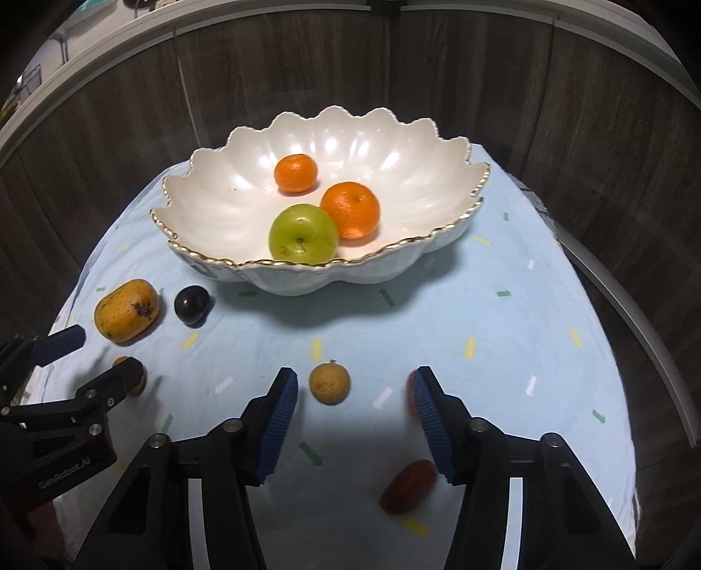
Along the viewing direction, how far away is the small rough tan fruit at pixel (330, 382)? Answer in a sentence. The camera sees the small rough tan fruit at pixel (330, 382) at a depth of 132 mm.
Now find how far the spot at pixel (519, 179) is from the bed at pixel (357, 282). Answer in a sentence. I can't find the bed in this picture.
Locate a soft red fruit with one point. (408, 487)
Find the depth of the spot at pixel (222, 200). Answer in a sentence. From the lens, the spot at pixel (222, 200) is about 243 mm away.
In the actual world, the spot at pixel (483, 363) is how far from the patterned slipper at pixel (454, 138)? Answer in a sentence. I'd need a view that shows the patterned slipper, and this one doesn't.
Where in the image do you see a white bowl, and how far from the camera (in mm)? (210, 211), 225 mm
